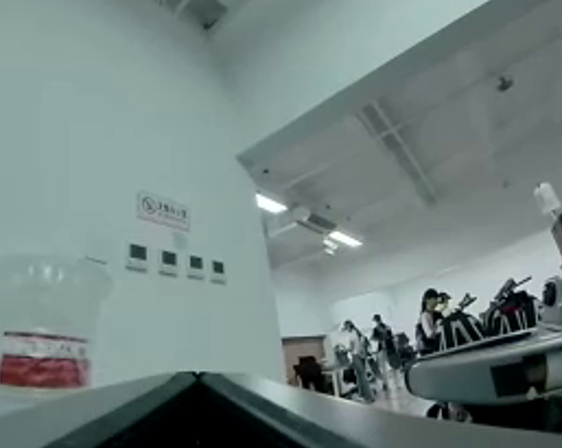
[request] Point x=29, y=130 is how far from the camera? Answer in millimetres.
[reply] Approximately 847 millimetres
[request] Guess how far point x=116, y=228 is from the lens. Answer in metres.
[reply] Approximately 1.037 metres
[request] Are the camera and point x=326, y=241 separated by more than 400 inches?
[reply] No
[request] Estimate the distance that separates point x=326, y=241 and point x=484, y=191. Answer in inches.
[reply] Approximately 129.8 inches
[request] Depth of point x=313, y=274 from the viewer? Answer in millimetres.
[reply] Approximately 7407 millimetres
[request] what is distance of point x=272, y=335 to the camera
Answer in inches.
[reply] Approximately 62.5 inches
